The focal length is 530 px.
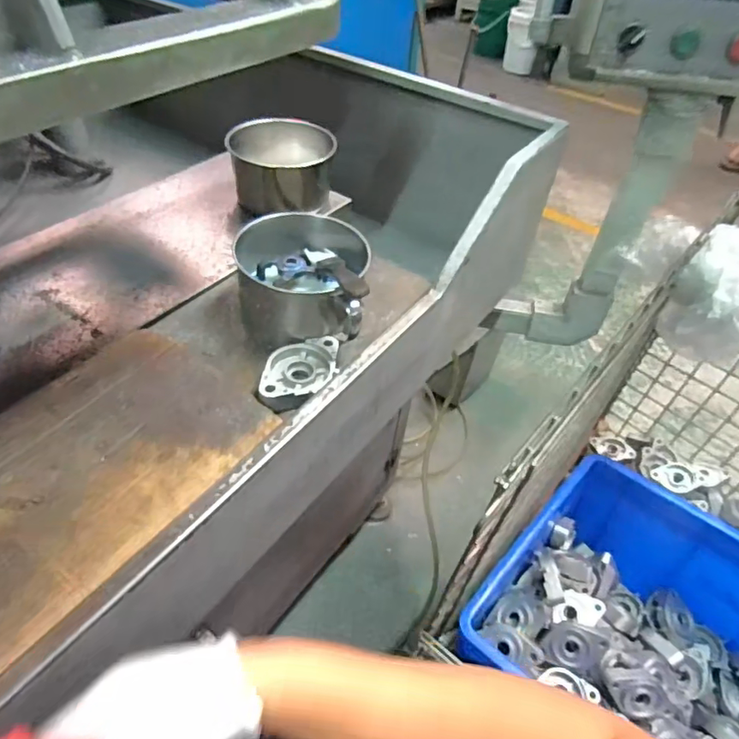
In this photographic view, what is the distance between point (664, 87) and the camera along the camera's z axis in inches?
26.54

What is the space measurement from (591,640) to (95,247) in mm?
859

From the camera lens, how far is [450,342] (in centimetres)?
70.2

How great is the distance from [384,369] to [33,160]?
0.861 meters

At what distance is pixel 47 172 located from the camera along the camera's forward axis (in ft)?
3.318

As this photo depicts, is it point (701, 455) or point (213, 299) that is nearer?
point (213, 299)

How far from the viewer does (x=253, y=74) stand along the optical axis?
84.9 cm

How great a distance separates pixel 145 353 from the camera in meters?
0.489

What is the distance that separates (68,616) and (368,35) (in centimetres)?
235.1

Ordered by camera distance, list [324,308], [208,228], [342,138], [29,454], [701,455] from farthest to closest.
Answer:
[701,455], [342,138], [208,228], [324,308], [29,454]

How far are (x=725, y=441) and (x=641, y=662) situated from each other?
1.891ft

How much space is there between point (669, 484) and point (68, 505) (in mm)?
1175

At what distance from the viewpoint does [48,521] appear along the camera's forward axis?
38.0 centimetres

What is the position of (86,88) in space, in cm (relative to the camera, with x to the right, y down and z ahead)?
(-18.1, -17.8, 33.8)

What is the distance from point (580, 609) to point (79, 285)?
2.692 feet

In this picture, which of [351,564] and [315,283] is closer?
[315,283]

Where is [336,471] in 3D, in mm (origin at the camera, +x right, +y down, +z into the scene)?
(-38, 114, 581)

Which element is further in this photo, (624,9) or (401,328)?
(624,9)

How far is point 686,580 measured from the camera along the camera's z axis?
3.082 feet

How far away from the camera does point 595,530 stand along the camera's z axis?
1.037 metres

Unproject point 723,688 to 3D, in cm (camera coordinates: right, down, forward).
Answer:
(58.5, 53.0, 87.4)

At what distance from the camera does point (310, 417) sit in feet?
1.501

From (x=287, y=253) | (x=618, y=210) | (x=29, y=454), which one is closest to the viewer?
(x=29, y=454)
